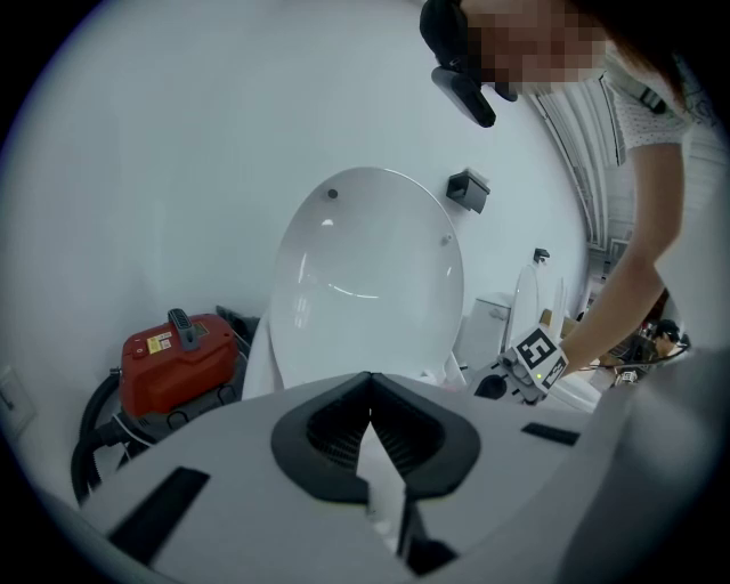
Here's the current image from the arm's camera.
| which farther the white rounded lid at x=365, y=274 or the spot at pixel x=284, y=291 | white rounded lid at x=365, y=274 |
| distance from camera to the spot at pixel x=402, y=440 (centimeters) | 7.4 |
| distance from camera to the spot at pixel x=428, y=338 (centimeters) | 34.2 |
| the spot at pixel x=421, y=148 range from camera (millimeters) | 573 |
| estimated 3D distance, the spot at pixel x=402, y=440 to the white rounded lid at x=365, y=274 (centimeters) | 23.9 |
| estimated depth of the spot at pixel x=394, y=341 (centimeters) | 31.6 |
